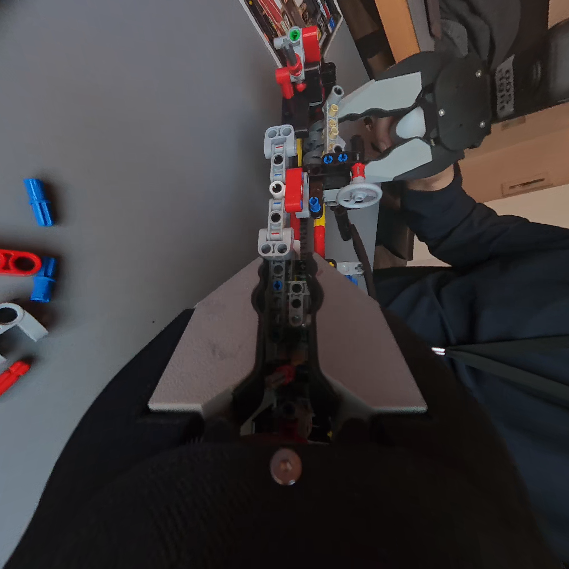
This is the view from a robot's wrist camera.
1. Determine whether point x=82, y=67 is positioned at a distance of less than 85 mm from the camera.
Nope
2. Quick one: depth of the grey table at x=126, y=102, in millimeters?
I'd estimate 122 mm.
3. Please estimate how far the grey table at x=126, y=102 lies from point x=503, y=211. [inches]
Straight line: 123.4 in.
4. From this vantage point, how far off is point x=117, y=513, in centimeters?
Estimated at 4.5 cm.
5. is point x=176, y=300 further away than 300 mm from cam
Nope
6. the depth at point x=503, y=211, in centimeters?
Estimated at 239.4 cm.
